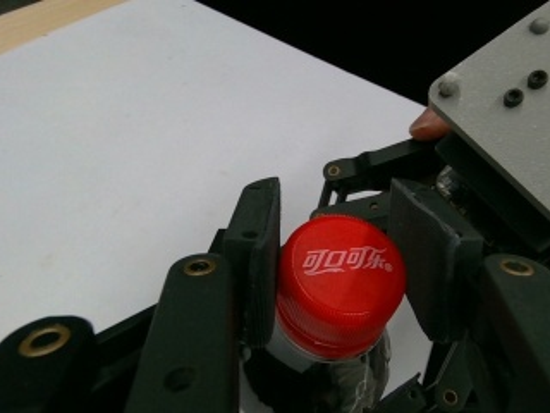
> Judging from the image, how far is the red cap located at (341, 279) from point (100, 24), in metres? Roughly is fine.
Somewhere around 0.50 m.
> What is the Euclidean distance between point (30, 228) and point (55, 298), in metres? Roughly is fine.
0.06 m
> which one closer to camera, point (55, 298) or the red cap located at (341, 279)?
I'd say the red cap located at (341, 279).
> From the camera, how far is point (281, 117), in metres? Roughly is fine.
0.42 m or so.
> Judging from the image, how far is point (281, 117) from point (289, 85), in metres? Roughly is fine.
0.06 m
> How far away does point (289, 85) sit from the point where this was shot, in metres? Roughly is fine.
Depth: 0.46 m.
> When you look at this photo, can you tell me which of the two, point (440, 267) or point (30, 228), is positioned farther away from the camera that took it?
Point (30, 228) is deeper.
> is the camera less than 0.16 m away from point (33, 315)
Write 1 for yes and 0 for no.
0
